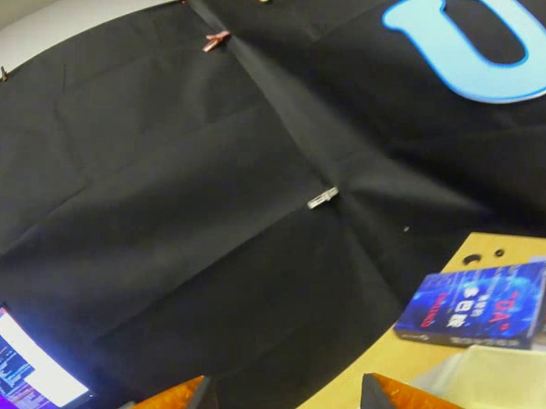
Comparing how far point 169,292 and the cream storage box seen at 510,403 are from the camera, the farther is point 169,292.
